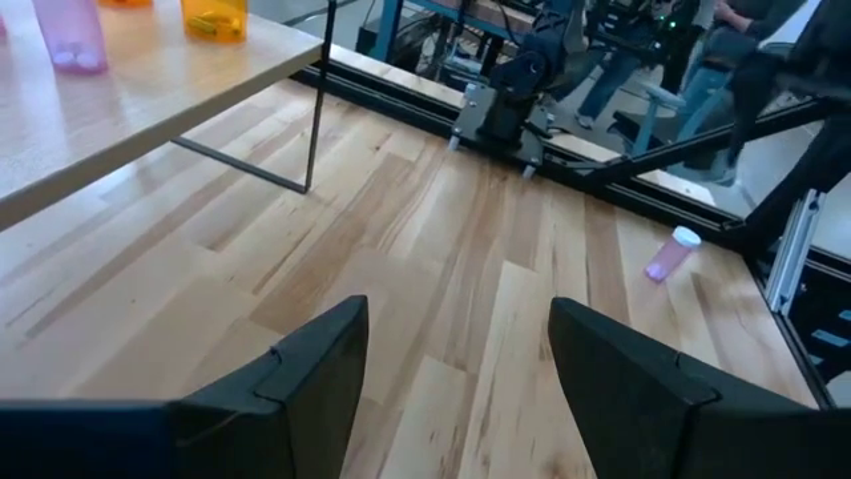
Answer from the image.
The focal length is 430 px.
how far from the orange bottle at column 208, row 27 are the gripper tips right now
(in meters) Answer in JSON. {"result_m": 0.282}
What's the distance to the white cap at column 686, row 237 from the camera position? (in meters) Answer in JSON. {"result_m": 0.442}
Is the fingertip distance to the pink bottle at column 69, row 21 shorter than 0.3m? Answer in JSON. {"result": true}
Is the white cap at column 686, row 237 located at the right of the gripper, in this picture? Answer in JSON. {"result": true}
